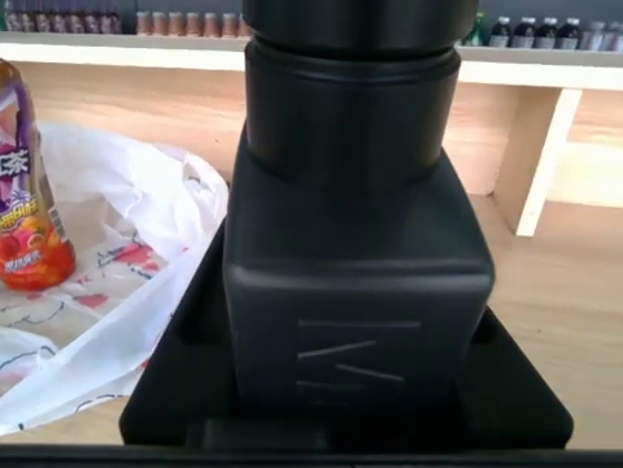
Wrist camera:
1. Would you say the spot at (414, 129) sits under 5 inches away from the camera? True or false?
true
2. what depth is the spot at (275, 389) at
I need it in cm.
7.1
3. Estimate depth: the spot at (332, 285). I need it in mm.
57
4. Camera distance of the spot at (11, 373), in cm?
29.0
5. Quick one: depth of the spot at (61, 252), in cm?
38.4
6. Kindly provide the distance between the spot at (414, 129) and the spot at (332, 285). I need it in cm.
2.6
